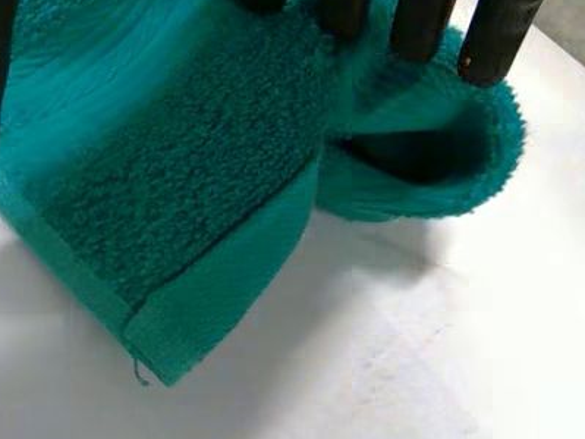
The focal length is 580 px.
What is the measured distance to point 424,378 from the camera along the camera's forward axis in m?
0.19

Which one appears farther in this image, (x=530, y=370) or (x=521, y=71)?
(x=521, y=71)

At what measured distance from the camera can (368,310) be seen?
19.7 cm

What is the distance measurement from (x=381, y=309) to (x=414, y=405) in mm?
33

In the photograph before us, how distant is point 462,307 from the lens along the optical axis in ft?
0.73

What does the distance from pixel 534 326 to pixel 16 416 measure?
19.6cm

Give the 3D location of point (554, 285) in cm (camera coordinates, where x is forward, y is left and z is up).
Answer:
(27.0, -11.8, -2.9)

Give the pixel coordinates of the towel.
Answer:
[186, 179]

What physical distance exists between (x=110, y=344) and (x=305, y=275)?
0.231 ft

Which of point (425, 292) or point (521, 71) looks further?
point (521, 71)

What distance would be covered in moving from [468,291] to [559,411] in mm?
51

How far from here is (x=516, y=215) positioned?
0.972ft

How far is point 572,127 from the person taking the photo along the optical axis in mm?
447

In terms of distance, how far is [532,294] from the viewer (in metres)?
0.26

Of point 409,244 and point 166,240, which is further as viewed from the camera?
point 409,244

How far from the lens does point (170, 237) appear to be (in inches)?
5.24

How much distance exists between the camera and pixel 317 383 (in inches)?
6.56

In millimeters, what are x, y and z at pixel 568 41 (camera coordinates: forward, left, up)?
(630, -296, 192)
